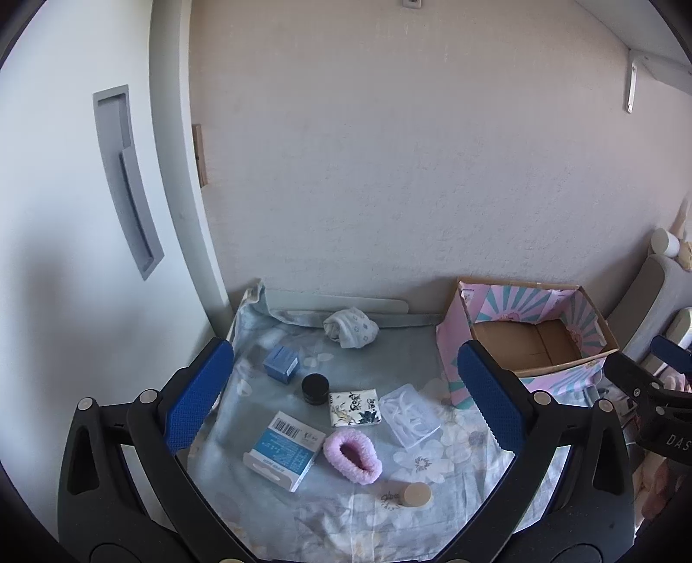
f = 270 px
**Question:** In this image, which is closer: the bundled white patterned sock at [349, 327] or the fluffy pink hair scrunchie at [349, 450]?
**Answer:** the fluffy pink hair scrunchie

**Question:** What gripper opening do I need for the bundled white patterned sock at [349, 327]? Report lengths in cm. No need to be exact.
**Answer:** approx. 7 centimetres

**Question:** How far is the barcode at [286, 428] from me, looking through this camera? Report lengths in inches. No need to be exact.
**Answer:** approx. 11 inches

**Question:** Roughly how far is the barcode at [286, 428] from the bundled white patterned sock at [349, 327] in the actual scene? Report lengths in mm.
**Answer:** approx. 173 millimetres

